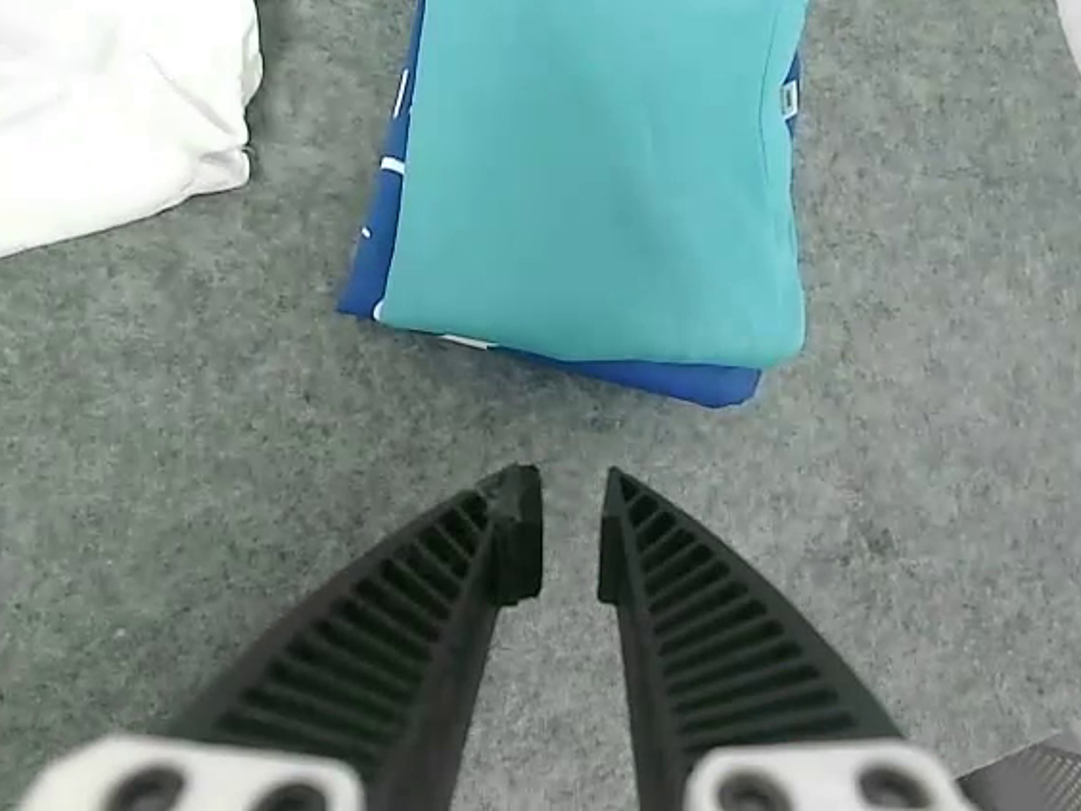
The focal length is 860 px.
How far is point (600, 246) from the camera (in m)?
0.290
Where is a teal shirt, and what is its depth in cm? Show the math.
Location: (598, 140)
Edge pixels: (399, 85), (793, 184)
Apparent size = sqrt((793 - 399)^2 + (184 - 85)^2) = 406 px
True size: about 14.3 cm
Depth = focal length * true size / apparent size = 860 * 14.3 / 406 = 30.3 cm
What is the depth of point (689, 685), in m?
0.088
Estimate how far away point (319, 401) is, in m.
0.289
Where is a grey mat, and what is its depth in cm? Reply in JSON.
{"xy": [196, 390], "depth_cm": 27.6}
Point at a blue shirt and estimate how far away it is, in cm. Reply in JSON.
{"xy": [694, 380], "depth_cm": 31.2}
